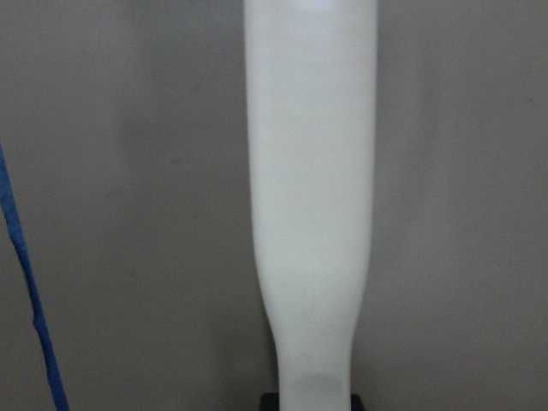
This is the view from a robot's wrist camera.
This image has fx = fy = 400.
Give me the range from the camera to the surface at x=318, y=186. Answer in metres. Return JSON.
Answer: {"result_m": 0.167}
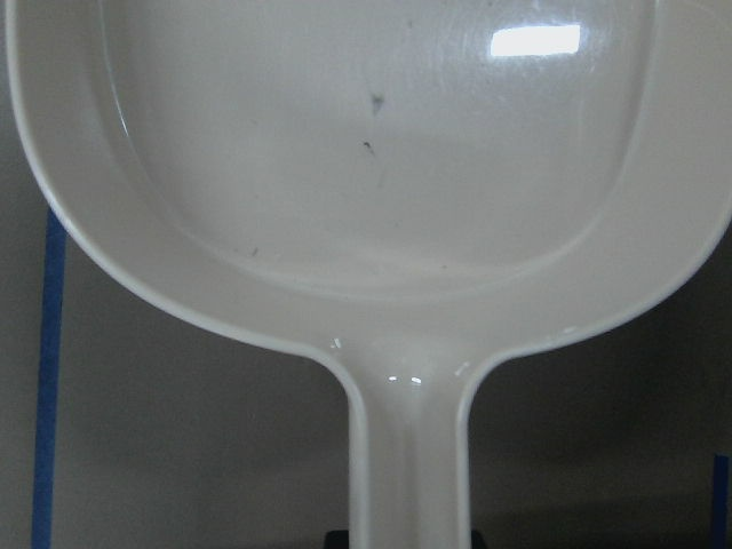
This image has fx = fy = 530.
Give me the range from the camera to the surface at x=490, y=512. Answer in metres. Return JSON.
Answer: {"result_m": 0.310}
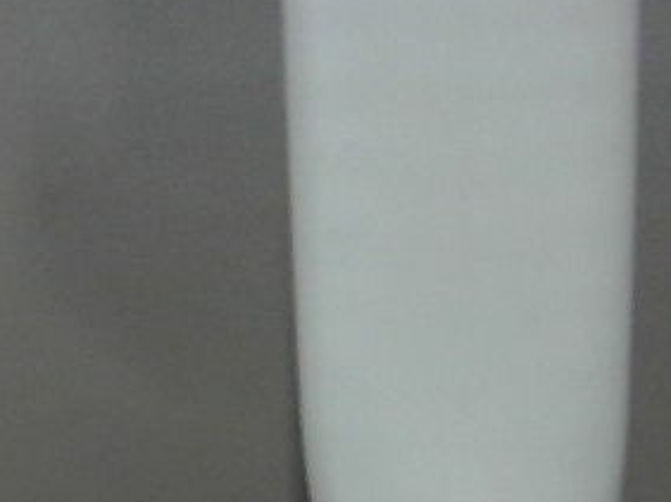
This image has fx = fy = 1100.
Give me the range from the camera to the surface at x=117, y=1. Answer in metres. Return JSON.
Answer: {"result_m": 0.273}
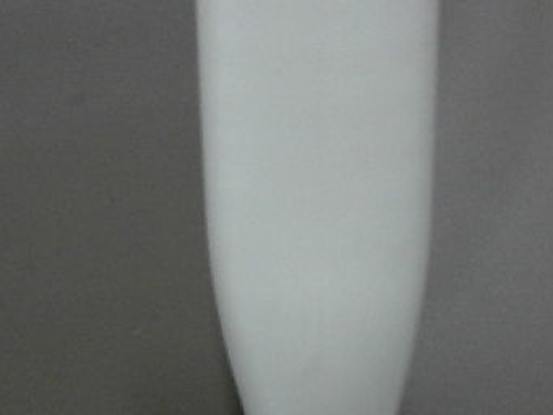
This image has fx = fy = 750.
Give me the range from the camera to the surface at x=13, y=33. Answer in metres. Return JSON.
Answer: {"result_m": 0.255}
